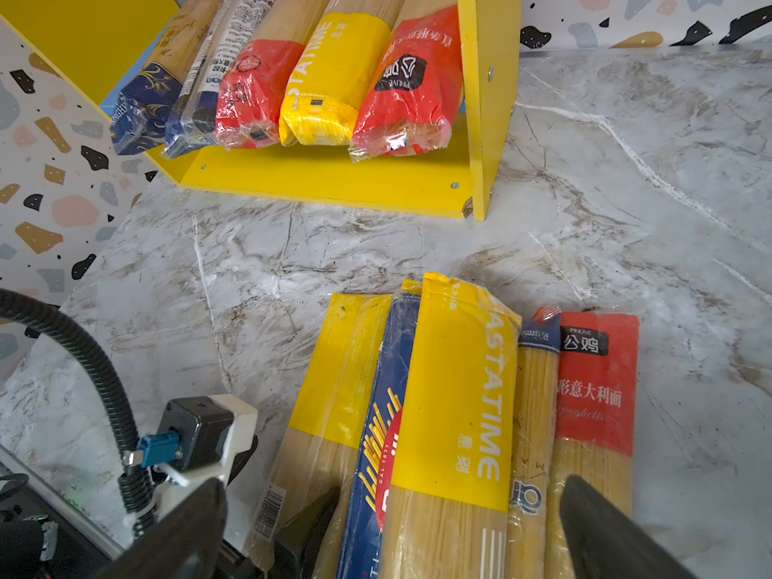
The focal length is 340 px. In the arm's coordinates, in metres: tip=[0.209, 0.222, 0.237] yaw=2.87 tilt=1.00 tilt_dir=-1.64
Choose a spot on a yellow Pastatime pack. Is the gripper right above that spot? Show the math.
Yellow Pastatime pack: pixel (457, 393)
Where the gripper would land: (456, 496)
Error right in the picture ≈ 0.007 m
Error up in the picture ≈ 0.060 m
Picture right, in the arm's axes = (cos(yaw), sin(yaw)) = (cos(2.87), sin(2.87)) = (-0.963, 0.268)
Picture up, in the arm's axes = (-sin(yaw), cos(yaw)) = (-0.268, -0.963)
Move = error right × picture right + error up × picture up = 0.007 × (-0.963, 0.268) + 0.060 × (-0.268, -0.963) = (-0.023, -0.056) m
New position = tip + move = (0.209, 0.222) + (-0.023, -0.056) = (0.186, 0.166) m
Length of the move = √((-0.023)² + (-0.056)²) = 0.061 m
Lined up (within 0.02 m)? 0.061 ≥ 0.02, so no
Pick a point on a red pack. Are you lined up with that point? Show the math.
Red pack: pixel (599, 388)
Where the gripper would land: (456, 496)
Error right in the picture ≈ 0.110 m
Error up in the picture ≈ 0.068 m
Picture right, in the arm's axes = (cos(yaw), sin(yaw)) = (cos(2.87), sin(2.87)) = (-0.963, 0.268)
Picture up, in the arm's axes = (-sin(yaw), cos(yaw)) = (-0.268, -0.963)
Move = error right × picture right + error up × picture up = 0.110 × (-0.963, 0.268) + 0.068 × (-0.268, -0.963) = (-0.124, -0.036) m
New position = tip + move = (0.209, 0.222) + (-0.124, -0.036) = (0.085, 0.186) m
Length of the move = √((-0.124)² + (-0.036)²) = 0.129 m
Lined up (within 0.02 m)? 0.129 ≥ 0.02, so no
